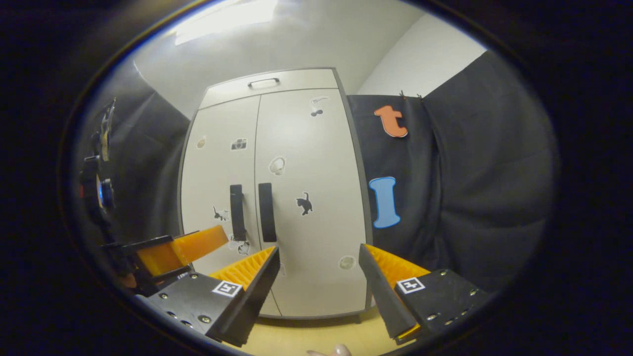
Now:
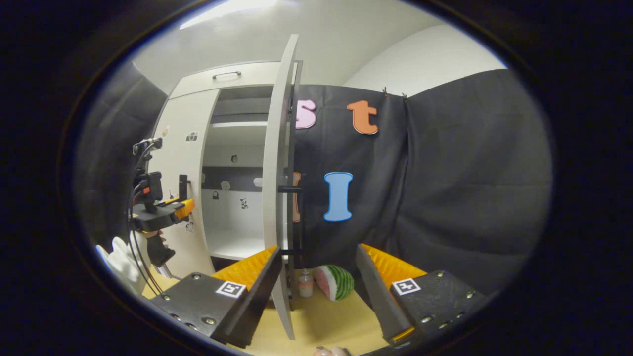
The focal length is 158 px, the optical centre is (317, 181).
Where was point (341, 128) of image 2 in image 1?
[374, 135]
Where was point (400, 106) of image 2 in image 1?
[419, 106]
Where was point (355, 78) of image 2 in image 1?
[367, 84]
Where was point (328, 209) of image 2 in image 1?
[377, 217]
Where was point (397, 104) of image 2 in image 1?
[416, 105]
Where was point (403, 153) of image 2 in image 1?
[434, 150]
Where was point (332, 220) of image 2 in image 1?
[382, 227]
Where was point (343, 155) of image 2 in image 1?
[382, 160]
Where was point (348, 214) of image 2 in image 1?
[397, 218]
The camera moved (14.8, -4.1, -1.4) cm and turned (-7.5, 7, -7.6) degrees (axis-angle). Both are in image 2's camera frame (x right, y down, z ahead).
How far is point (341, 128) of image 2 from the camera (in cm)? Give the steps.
In image 1: (374, 135)
Lens distortion: too large to triangulate
Estimated depth ≈ 91.6 cm
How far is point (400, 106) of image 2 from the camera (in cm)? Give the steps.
In image 1: (419, 106)
Lens distortion: too large to triangulate
Estimated depth ≈ 92.0 cm
